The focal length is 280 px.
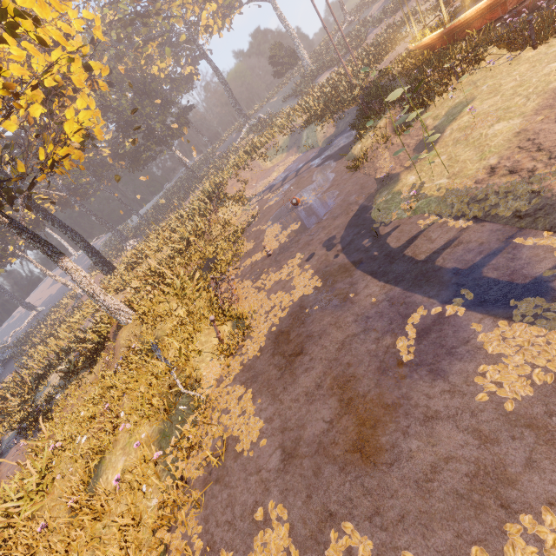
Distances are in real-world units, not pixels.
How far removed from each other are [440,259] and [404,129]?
333 inches

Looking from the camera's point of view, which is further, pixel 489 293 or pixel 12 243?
pixel 12 243

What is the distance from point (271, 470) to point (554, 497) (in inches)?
142

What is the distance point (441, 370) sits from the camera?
13.5ft

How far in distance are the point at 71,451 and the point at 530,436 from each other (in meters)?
10.8

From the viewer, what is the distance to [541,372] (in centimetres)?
338

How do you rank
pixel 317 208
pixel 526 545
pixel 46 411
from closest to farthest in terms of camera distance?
pixel 526 545
pixel 317 208
pixel 46 411

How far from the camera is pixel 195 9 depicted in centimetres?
3806

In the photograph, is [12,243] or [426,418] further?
[12,243]

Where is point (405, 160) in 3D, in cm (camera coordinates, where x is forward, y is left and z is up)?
(954, -437, 404)

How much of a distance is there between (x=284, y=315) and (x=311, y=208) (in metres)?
6.39

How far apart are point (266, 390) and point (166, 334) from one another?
532 centimetres

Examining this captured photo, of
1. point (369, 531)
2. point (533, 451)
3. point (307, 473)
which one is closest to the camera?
point (533, 451)

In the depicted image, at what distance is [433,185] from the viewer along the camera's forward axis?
7.26 metres

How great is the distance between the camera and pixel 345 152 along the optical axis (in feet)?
49.8

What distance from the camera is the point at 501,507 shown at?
9.26ft

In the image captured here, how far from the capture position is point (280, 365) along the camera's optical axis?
6383 millimetres

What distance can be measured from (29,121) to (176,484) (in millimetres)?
13060

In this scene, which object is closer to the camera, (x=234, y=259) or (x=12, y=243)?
(x=234, y=259)

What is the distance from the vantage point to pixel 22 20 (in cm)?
644

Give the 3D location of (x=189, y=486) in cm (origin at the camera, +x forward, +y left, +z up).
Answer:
(552, 175, -415)

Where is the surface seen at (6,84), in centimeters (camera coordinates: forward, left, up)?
(737, 720, 513)

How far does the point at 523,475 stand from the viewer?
113 inches
